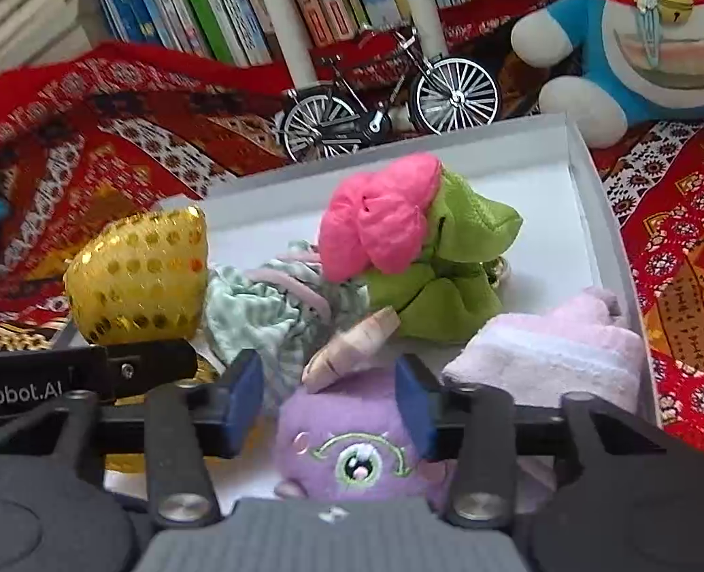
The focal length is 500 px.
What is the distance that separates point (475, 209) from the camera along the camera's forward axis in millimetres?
186

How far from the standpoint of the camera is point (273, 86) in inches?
16.11

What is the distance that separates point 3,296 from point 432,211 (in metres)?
0.47

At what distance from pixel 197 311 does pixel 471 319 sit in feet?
0.37

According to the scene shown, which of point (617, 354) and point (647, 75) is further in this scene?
point (647, 75)

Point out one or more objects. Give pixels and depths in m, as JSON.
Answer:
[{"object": "purple plush", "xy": [351, 453], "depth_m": 0.158}]

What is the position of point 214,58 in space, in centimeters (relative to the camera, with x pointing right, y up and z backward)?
(-12.5, 20.6, -41.8)

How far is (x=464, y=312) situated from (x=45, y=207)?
467 millimetres

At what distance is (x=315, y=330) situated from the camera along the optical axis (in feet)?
0.69

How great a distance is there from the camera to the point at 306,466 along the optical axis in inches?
6.30

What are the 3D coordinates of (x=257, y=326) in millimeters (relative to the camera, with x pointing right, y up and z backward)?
(-37, -16, -197)

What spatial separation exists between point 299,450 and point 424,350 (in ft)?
0.25

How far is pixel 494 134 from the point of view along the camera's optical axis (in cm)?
27.9

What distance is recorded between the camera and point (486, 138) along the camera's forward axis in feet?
0.93

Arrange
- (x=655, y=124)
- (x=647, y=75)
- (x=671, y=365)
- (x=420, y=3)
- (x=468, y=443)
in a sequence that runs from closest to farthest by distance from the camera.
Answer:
(x=468, y=443) → (x=671, y=365) → (x=647, y=75) → (x=655, y=124) → (x=420, y=3)

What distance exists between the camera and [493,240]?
0.19 meters

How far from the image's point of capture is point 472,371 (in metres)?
0.15

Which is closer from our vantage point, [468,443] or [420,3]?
[468,443]
